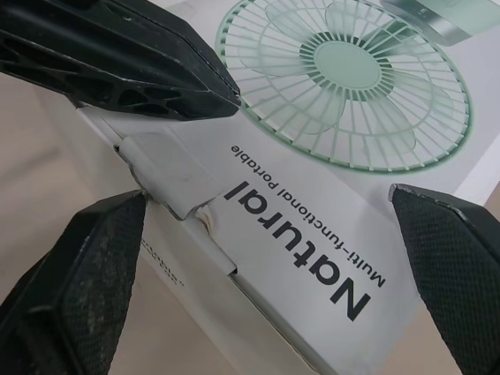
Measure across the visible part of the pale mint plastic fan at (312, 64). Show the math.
True size ≈ 10.7 cm
Endpoints: (223, 20), (463, 140)
Size in pixels = √((463 − 223)² + (140 − 20)²) = 268 px
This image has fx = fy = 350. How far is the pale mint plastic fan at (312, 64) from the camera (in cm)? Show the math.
Depth = focal length × true size / size in pixels = 350 × 10.7 / 268 = 14.0 cm
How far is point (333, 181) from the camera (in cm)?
11.2
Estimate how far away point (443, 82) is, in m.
0.149
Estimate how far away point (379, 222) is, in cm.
10.5
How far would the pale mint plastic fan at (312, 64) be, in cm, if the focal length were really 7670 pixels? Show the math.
Depth = focal length × true size / size in pixels = 7670 × 10.7 / 268 = 306.2 cm
